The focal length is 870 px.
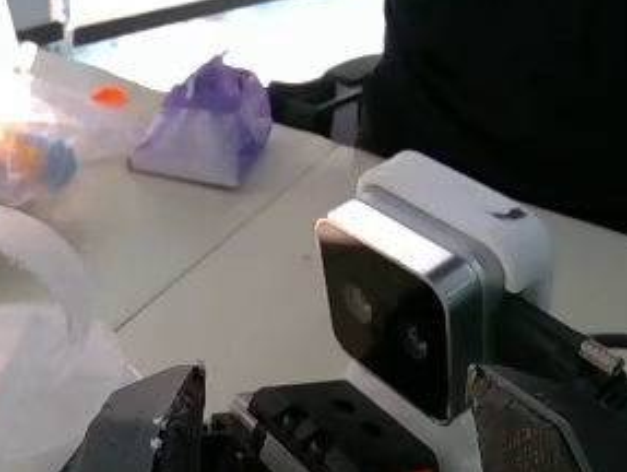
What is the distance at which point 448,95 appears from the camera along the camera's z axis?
0.818m

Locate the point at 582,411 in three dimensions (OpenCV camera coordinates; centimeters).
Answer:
(2.6, 1.7, 8.4)

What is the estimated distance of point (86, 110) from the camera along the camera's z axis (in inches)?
27.46

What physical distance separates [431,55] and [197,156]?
0.826 feet

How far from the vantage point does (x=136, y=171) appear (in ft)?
2.324

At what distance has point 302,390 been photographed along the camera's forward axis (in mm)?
204

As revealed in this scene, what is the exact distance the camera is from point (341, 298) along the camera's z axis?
19.8 cm

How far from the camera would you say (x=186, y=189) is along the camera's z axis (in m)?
0.698

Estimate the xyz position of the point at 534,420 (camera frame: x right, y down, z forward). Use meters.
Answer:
(0.022, 0.019, 0.086)

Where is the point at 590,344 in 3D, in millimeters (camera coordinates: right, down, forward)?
(54, 21, 170)

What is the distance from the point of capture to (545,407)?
85mm

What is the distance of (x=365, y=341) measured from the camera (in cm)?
19.7

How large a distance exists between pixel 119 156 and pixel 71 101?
0.058 m

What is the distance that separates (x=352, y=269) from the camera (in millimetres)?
189
